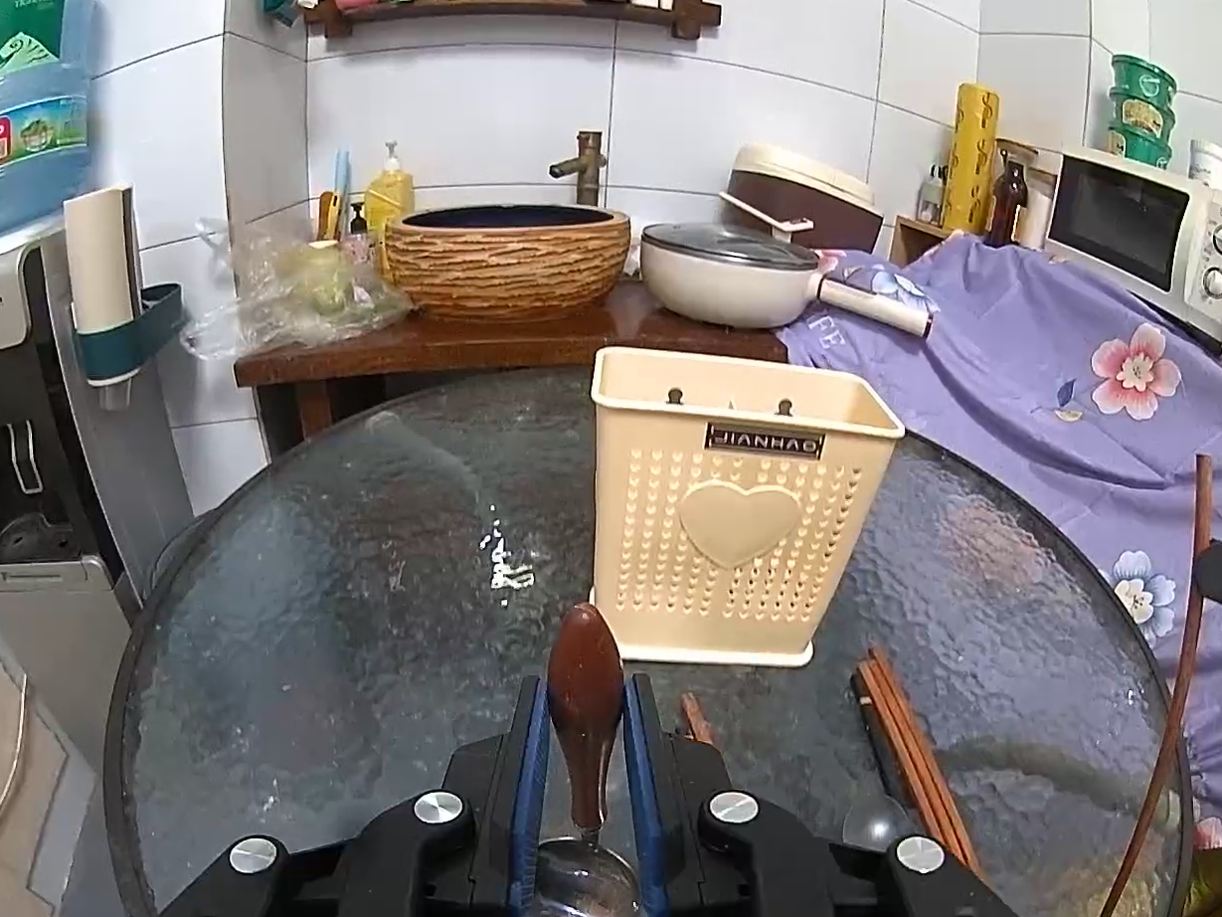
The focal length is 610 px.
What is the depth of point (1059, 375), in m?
0.736
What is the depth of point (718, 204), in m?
1.118
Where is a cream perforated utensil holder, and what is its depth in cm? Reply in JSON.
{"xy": [737, 473], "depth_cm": 26.5}
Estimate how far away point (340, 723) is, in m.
0.292
